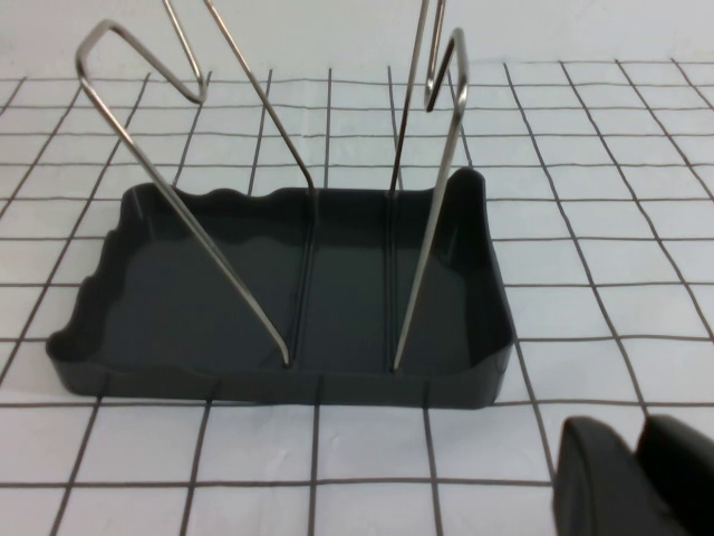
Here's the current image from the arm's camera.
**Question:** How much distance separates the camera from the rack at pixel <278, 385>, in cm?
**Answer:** 29.8

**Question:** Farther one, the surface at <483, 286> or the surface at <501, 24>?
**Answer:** surface at <501, 24>

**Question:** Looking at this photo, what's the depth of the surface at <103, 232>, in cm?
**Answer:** 39.7

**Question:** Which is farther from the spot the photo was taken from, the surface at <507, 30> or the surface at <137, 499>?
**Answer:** surface at <507, 30>

